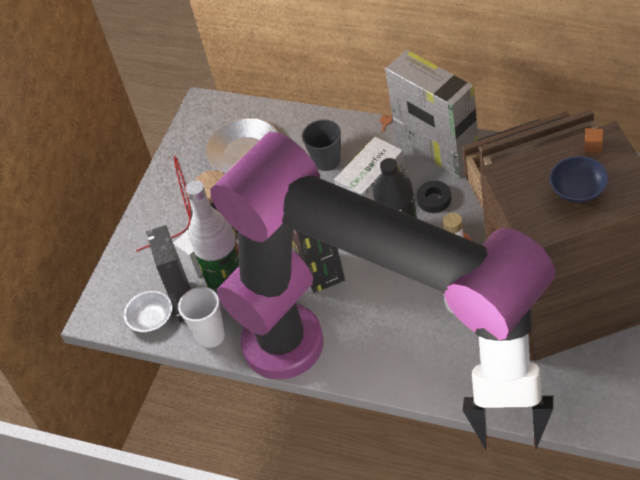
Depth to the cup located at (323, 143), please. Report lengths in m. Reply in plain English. Roughly 2.55 meters.
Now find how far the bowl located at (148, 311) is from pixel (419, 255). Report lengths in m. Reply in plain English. Best guess: 0.73 meters.
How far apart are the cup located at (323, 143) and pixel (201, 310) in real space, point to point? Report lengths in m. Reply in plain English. roughly 0.45 meters
